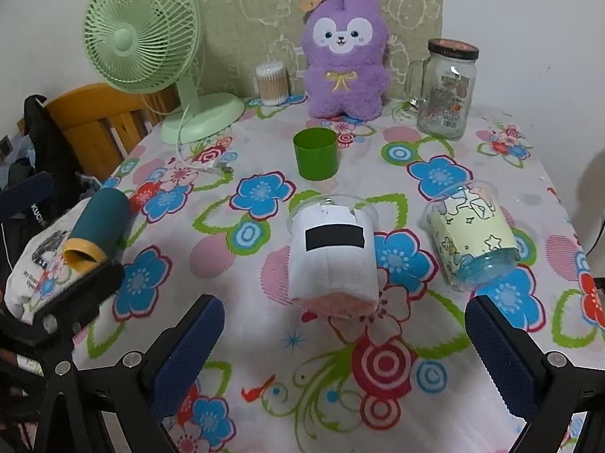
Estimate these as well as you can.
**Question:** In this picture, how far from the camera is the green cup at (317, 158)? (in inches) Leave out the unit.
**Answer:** 12.4

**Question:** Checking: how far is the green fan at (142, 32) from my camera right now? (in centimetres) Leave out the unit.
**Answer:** 24.7

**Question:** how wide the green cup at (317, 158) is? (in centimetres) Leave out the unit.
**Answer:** 4.8

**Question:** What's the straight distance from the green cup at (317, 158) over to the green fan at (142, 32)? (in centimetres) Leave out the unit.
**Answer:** 30.0

